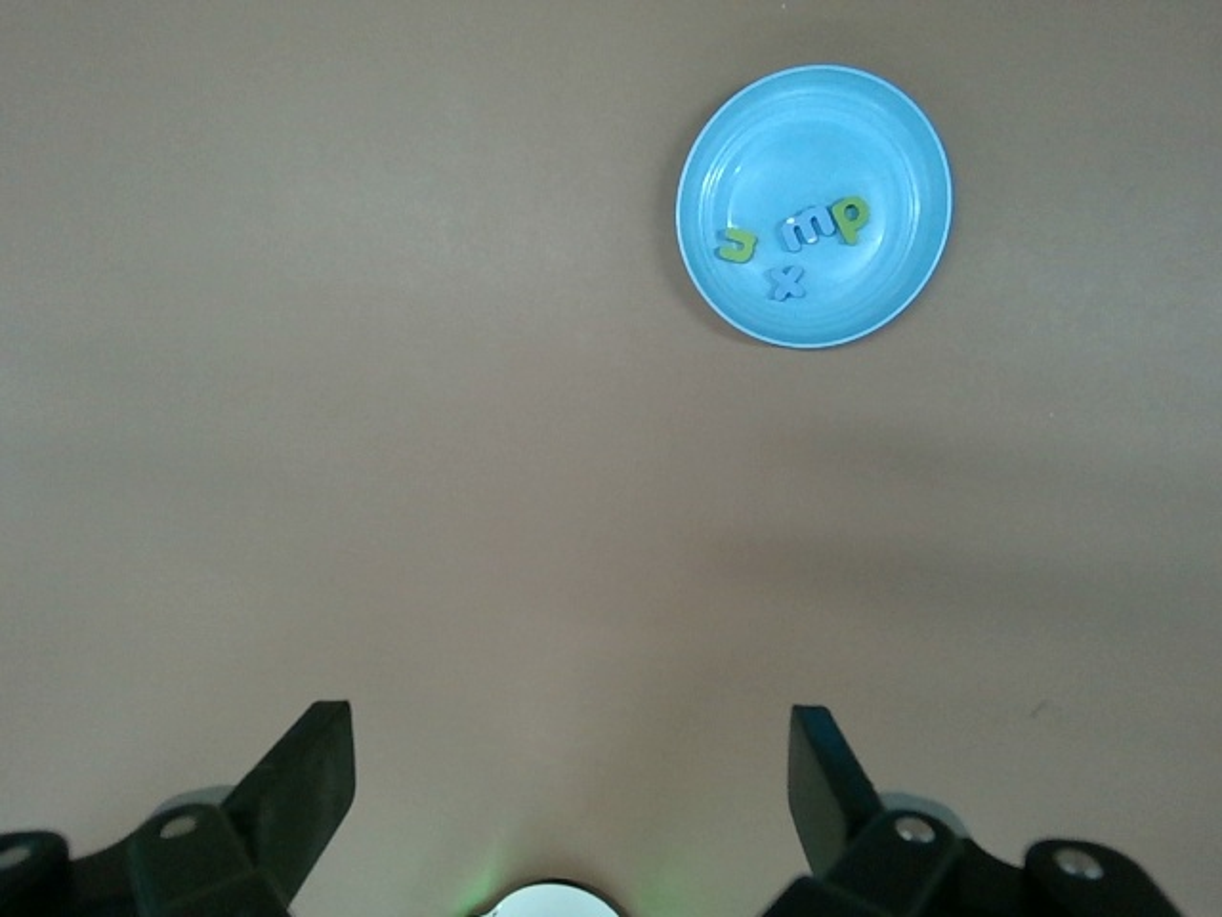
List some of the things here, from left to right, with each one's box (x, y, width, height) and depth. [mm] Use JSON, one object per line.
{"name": "blue plate", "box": [676, 65, 277, 283], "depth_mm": 555}
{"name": "blue letter x", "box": [769, 266, 37, 36], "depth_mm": 570}
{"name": "green letter p", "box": [831, 197, 38, 48], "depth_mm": 558}

